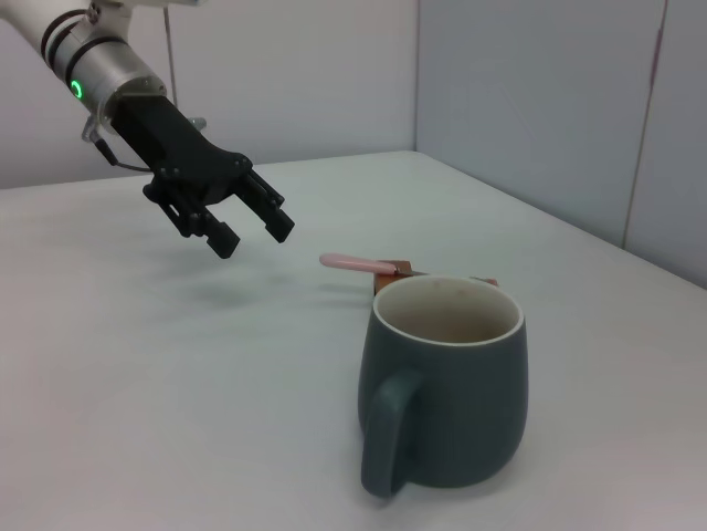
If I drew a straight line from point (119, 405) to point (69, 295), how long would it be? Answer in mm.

170 millimetres.

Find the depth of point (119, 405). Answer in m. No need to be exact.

0.41 metres.

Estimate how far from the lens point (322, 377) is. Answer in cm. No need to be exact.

44 centimetres.

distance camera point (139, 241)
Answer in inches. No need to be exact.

26 inches.

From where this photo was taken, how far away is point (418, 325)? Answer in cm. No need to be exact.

39 centimetres.

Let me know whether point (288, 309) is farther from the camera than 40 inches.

No.

